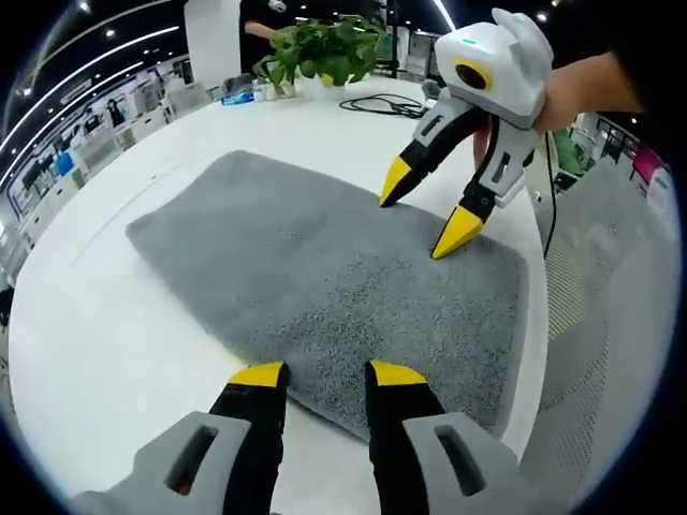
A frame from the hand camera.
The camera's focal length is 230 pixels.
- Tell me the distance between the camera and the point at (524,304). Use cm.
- 12.5 cm
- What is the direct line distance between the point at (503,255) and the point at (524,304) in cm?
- 4.6 cm
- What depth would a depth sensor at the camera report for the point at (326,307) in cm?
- 13.1 cm
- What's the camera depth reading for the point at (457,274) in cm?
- 14.2 cm
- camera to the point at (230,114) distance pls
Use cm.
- 53.3 cm
